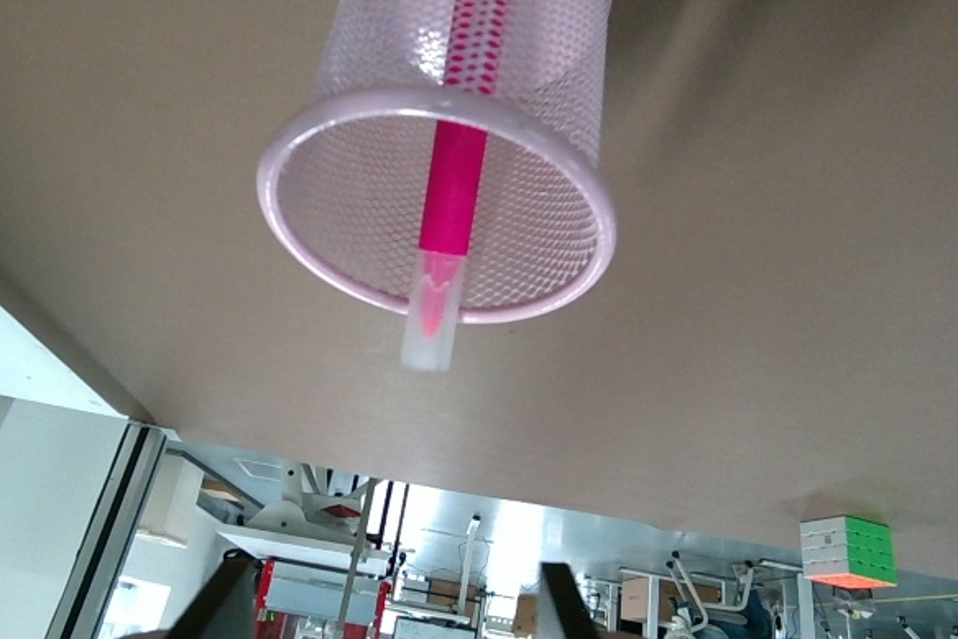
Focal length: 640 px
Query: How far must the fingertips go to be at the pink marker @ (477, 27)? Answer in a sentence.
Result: Measured at the fingertips, my distance to the pink marker @ (477, 27) is 13.4 cm.
